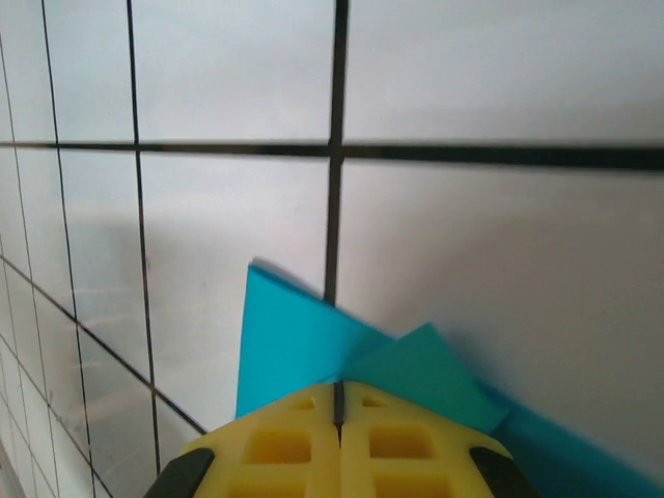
(1) What is the direct line distance between the spot at pixel [68, 437] and the spot at pixel [149, 476] (mm)? Tell me briefly.
Solution: Around 146 millimetres.
(2) What is the direct line distance between the spot at pixel [325, 54] and the spot at pixel [577, 276] (mm)? Tell me briefly.
Solution: Around 64 millimetres.
(3) What is the direct line distance between the spot at pixel [101, 276] and the spot at pixel [263, 324] (mm)? Tell me briefly.
Solution: Around 128 millimetres.
